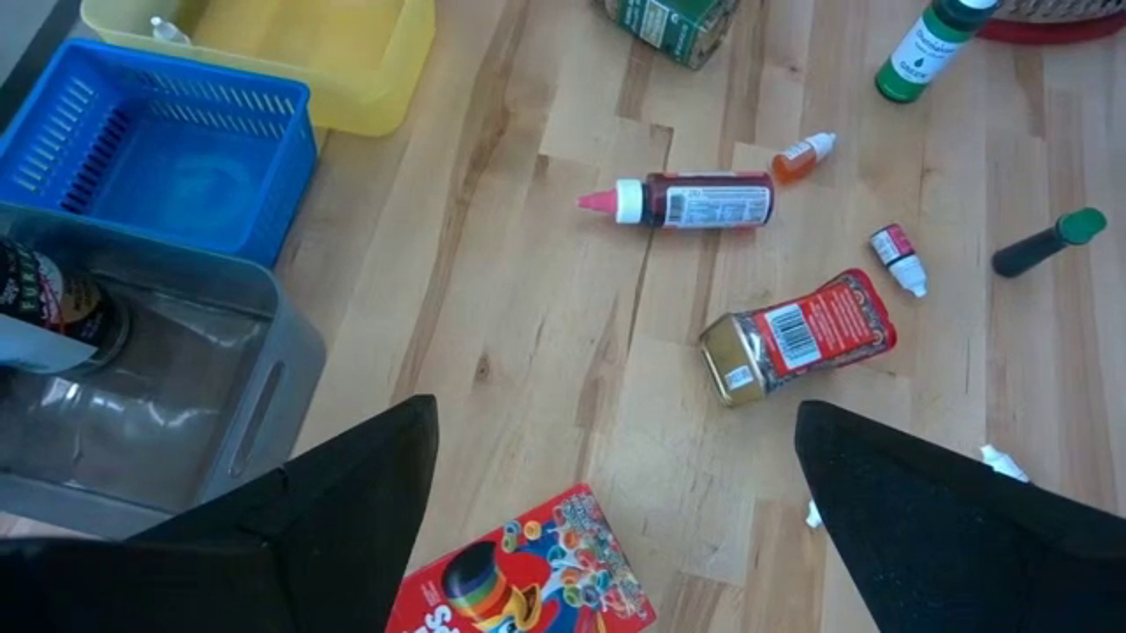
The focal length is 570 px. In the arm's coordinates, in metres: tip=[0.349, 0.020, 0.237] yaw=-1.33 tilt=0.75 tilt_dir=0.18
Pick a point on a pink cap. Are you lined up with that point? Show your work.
Pink cap: at (600, 203)
Going straight down, the gripper lands at: (573, 509)
Offset right in the image ≈ 0.019 m
Offset up in the image ≈ 0.183 m
Image right, in the arm's axes = (cos(yaw), sin(yaw)) = (cos(-1.33), sin(-1.33)) = (0.238, -0.971)
Image up, in the arm's axes = (-sin(yaw), cos(yaw)) = (0.971, 0.238)
Move = offset right × image right + offset up × image up = 0.019 × (0.238, -0.971) + 0.183 × (0.971, 0.238) = (0.182, 0.025) m
Goal = tip + move = (0.349, 0.020) + (0.182, 0.025) = (0.531, 0.045) m
Distance to move = √(0.182² + 0.025²) = 0.184 m
Lined up (within 0.02 m)? 0.184 ≥ 0.02, so no
